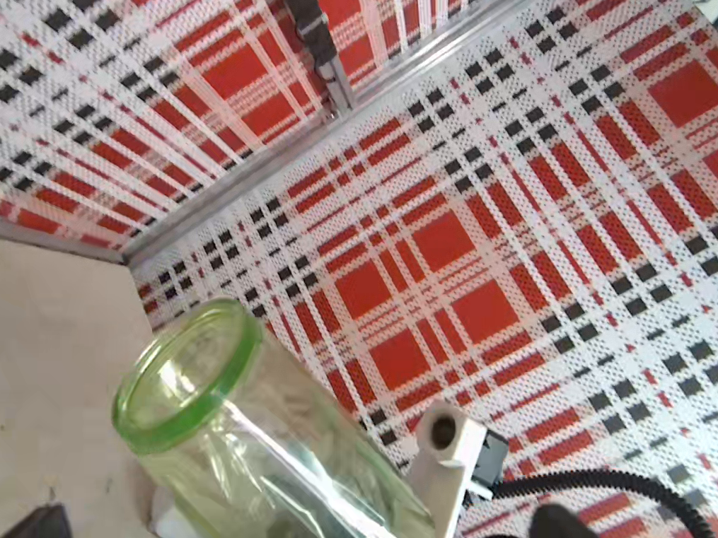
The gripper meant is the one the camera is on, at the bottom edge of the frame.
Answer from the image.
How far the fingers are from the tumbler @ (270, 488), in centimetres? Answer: roughly 6 cm
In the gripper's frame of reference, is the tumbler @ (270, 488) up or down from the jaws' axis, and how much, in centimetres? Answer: 4 cm down
